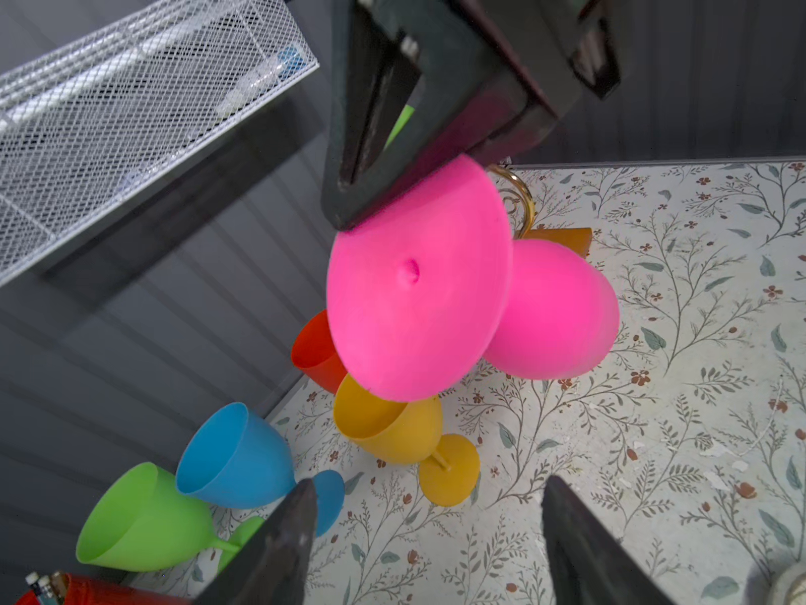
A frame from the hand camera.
Lining my fingers up with the yellow goblet at 395,429 takes a sideways move of 2.3cm to the left.
The axial distance from the jaws to the yellow goblet at 395,429 is 13.1cm.
